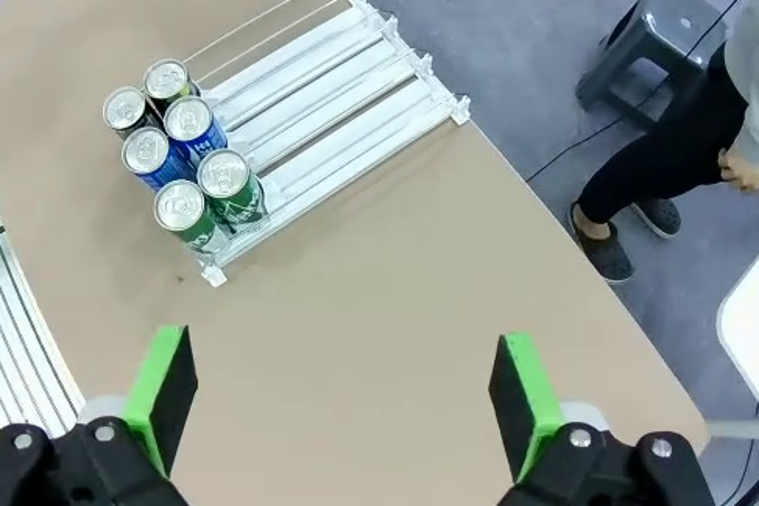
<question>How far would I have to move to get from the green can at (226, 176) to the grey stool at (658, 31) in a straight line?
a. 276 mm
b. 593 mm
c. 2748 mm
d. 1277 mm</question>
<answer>d. 1277 mm</answer>
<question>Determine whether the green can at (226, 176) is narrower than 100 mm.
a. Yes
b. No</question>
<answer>a. Yes</answer>
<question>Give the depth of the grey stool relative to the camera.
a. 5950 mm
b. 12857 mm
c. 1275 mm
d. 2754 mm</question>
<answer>c. 1275 mm</answer>
